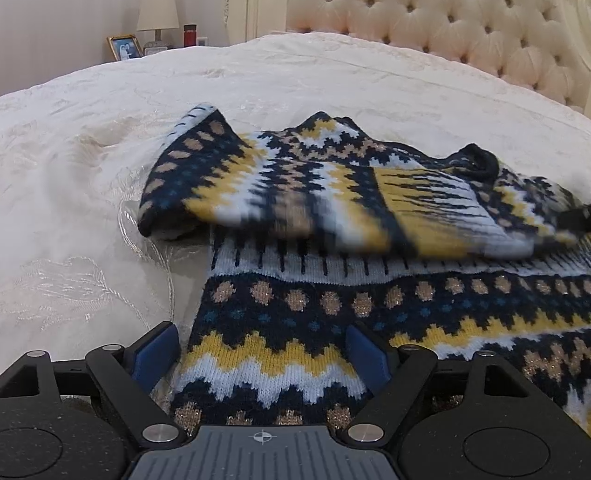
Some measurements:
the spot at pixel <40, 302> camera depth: 10.2 centimeters
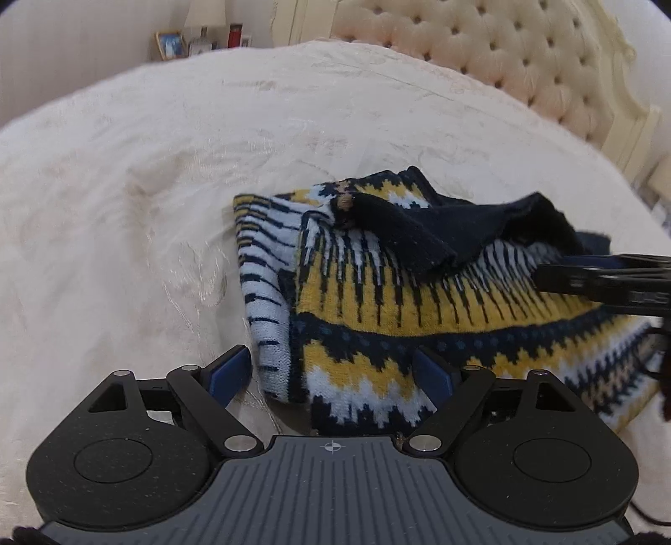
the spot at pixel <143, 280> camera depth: 15.0 centimeters
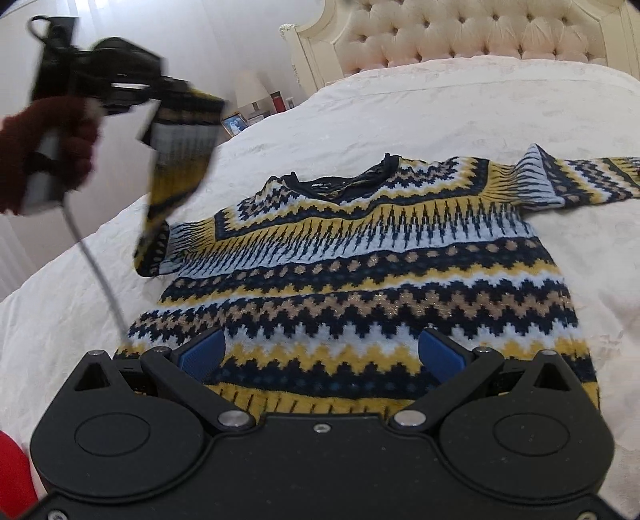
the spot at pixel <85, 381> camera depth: 6.2 centimeters
